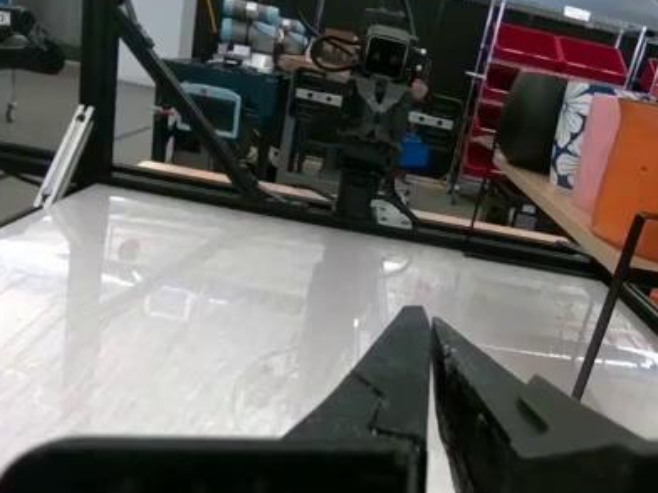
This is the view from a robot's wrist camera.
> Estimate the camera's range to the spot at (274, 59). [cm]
280.9 centimeters
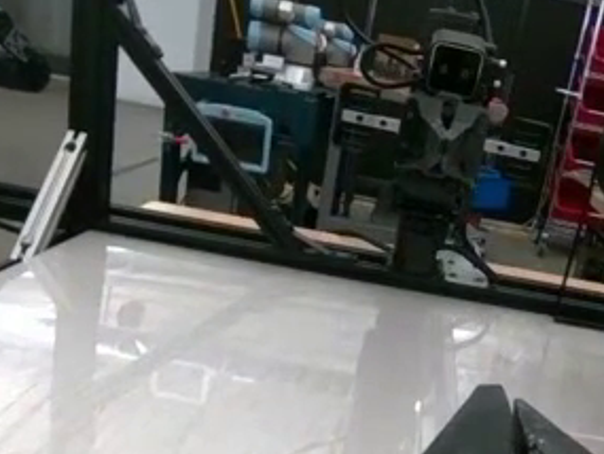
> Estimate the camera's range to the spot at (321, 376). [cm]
52.5 centimeters
